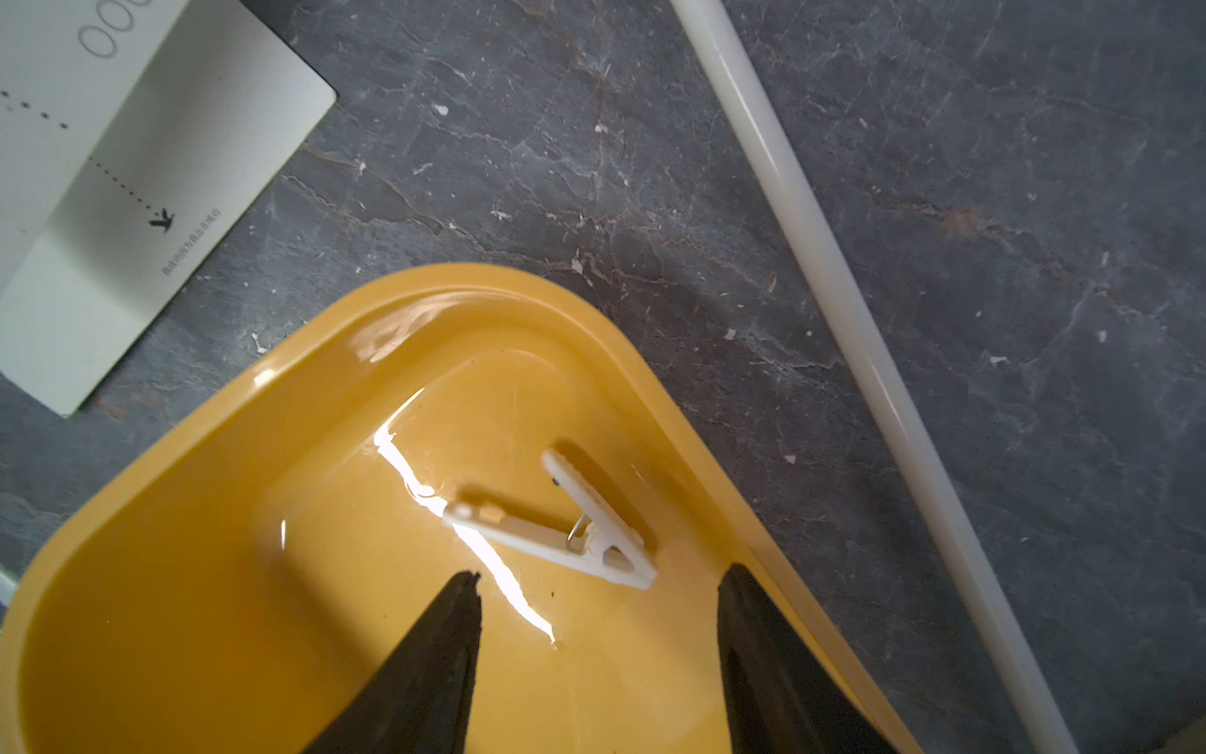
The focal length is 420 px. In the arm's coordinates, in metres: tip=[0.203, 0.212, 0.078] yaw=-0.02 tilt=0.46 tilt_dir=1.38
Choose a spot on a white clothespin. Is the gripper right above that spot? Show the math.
White clothespin: at (605, 553)
Where the gripper would land: (583, 510)
Offset right in the image ≈ 0.009 m
Offset up in the image ≈ -0.017 m
Image right, in the arm's axes = (cos(yaw), sin(yaw)) = (cos(-0.02), sin(-0.02)) = (1.000, -0.020)
Image up, in the arm's axes = (-sin(yaw), cos(yaw)) = (0.020, 1.000)
Move = offset right × image right + offset up × image up = 0.009 × (1.000, -0.020) + (-0.017) × (0.020, 1.000) = (0.009, -0.017) m
Goal = tip + move = (0.203, 0.212) + (0.009, -0.017) = (0.212, 0.195) m
Distance to move = √(0.009² + (-0.017)²) = 0.019 m
Lined up (within 0.02 m)? 0.019 < 0.02, so yes
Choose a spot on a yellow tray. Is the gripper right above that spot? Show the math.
Yellow tray: at (215, 603)
Where the gripper would land: (583, 510)
Offset right in the image ≈ -0.113 m
Offset up in the image ≈ -0.018 m
Image right, in the arm's axes = (cos(yaw), sin(yaw)) = (cos(-0.02), sin(-0.02)) = (1.000, -0.020)
Image up, in the arm's axes = (-sin(yaw), cos(yaw)) = (0.020, 1.000)
Move = offset right × image right + offset up × image up = -0.113 × (1.000, -0.020) + (-0.018) × (0.020, 1.000) = (-0.113, -0.016) m
Goal = tip + move = (0.203, 0.212) + (-0.113, -0.016) = (0.090, 0.196) m
Distance to move = √((-0.113)² + (-0.016)²) = 0.114 m
Lined up (within 0.02 m)? 0.114 ≥ 0.02, so no
